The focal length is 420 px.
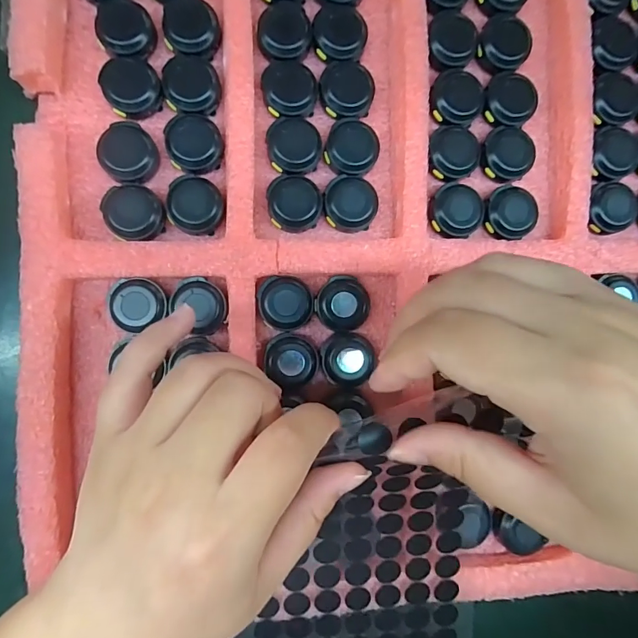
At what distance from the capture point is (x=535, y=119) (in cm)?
25.6

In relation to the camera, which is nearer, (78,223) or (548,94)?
(78,223)

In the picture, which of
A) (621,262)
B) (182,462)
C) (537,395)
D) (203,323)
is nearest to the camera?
(537,395)

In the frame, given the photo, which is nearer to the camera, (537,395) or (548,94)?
(537,395)

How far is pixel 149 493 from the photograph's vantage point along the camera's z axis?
5.51 inches

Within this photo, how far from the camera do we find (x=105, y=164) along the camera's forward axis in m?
0.222

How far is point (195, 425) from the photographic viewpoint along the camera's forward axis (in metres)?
0.146

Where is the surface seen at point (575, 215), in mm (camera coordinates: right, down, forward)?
(147, -60, 243)

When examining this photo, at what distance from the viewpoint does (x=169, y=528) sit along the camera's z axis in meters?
0.134

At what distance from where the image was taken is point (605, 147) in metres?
0.246

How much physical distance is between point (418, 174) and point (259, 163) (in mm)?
89

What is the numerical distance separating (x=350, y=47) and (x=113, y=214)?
157 millimetres

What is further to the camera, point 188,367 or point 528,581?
point 528,581

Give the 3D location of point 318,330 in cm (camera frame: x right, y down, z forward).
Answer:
(0.0, 0.6, 24.2)

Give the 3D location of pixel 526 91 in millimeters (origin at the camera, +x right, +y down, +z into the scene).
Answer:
(118, -130, 240)

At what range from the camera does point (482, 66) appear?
9.76 inches

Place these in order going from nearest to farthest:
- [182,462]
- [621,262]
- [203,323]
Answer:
[182,462] < [203,323] < [621,262]

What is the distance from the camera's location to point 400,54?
236mm

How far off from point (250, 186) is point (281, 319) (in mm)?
74

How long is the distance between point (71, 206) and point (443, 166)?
20.5cm

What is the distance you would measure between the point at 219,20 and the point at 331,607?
12.56 inches

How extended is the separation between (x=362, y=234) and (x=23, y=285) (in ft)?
0.583

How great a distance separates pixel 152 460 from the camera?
5.69 inches
